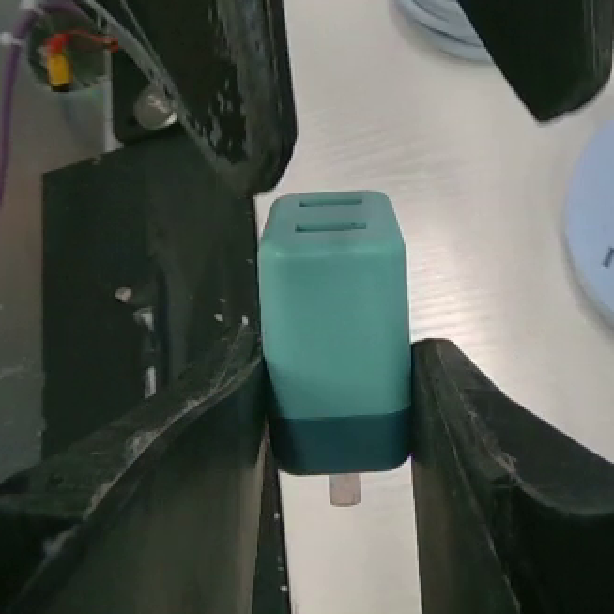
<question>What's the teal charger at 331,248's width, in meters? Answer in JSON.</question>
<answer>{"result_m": 0.025}</answer>
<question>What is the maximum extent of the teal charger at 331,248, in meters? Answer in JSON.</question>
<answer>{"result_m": 0.053}</answer>
